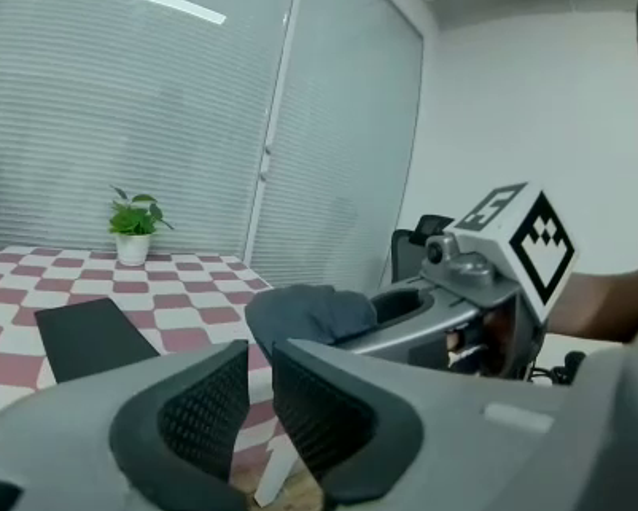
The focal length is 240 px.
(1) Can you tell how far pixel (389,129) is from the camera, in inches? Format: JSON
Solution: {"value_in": 52.5}
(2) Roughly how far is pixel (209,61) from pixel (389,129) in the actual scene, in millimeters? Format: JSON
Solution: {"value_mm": 1073}
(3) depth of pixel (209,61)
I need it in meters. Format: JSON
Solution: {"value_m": 0.606}
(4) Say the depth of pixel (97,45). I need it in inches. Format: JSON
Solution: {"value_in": 14.0}
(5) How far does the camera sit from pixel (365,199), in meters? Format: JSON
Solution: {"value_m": 1.355}
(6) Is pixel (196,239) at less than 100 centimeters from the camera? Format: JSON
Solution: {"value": true}
